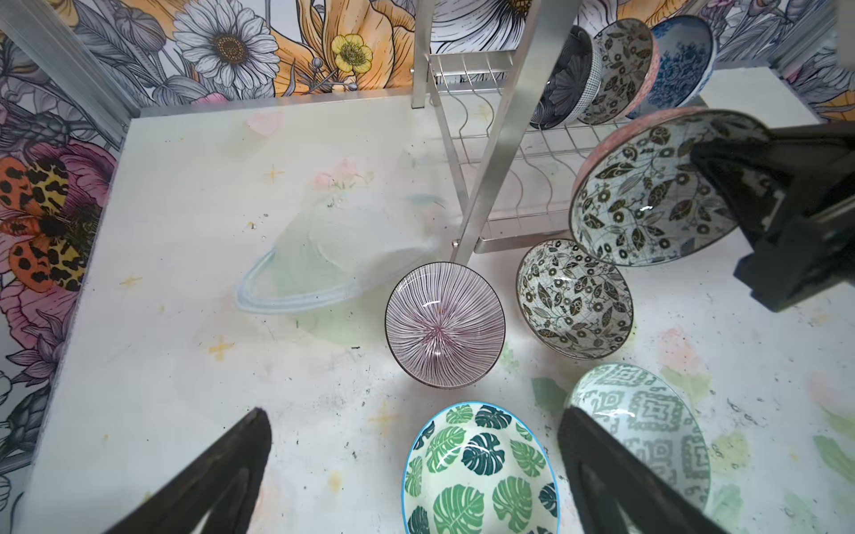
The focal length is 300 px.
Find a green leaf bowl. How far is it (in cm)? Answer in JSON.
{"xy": [475, 471], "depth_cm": 27.5}
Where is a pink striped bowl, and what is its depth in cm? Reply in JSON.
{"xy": [445, 323], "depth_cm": 32.7}
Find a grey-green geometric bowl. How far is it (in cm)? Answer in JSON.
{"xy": [648, 415], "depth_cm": 28.0}
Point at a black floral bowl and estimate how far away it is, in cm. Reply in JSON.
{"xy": [574, 298], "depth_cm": 34.5}
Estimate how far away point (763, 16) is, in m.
0.530
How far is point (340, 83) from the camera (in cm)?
49.7
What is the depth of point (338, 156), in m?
0.429
